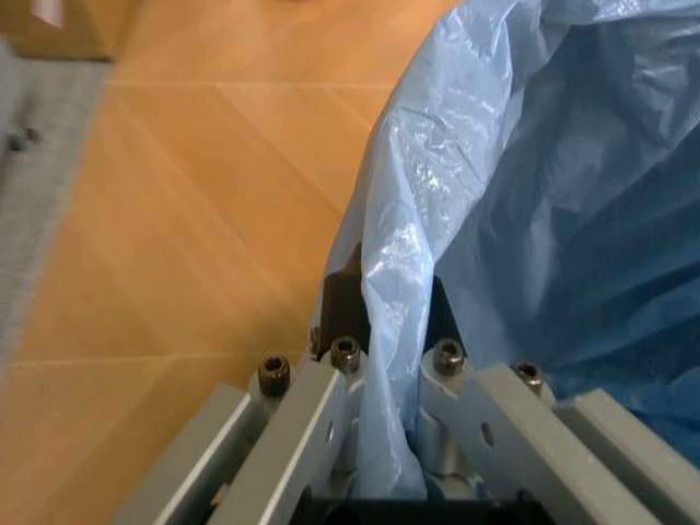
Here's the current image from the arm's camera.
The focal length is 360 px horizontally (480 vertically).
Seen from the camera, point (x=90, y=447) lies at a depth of 39.2 centimeters.
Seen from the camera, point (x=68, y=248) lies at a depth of 48.3 centimeters.
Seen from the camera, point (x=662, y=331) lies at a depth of 18.9 centimeters.
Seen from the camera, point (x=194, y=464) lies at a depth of 6.9 centimeters.
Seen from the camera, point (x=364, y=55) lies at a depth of 69.1 centimeters.
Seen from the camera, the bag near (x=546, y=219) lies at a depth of 19.9 centimeters.
